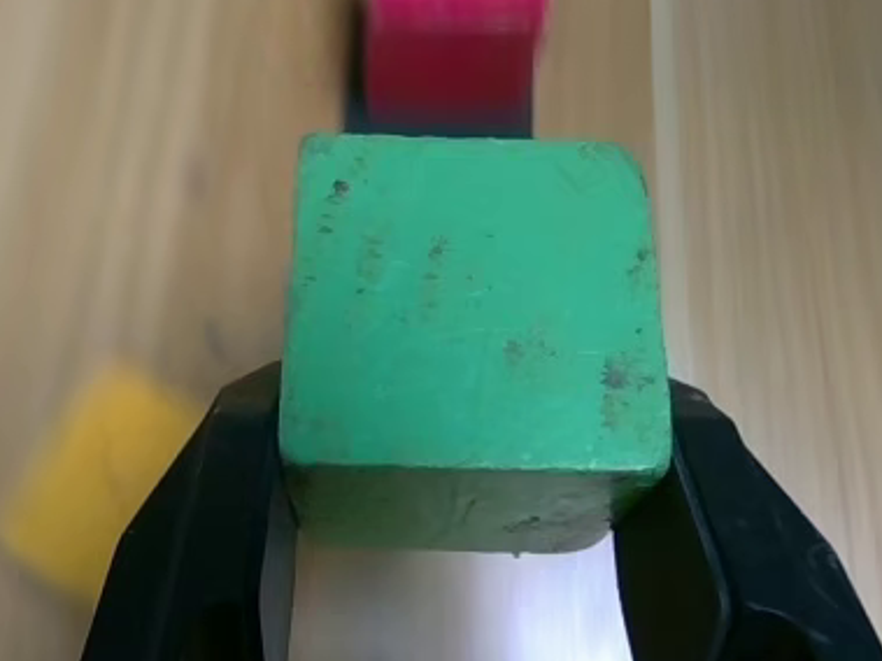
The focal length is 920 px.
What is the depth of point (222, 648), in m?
0.081
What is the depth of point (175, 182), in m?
0.226
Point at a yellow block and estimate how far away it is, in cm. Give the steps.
Pixel: (124, 429)
Edges: (39, 575), (150, 382)
Size in the image = √((150 − 39)² + (575 − 382)²) = 223 px
Physical size ≈ 3.8 cm
Depth = focal length × physical size / size in the image = 920 × 3.8 / 223 = 15.7 cm
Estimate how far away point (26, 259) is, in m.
0.217
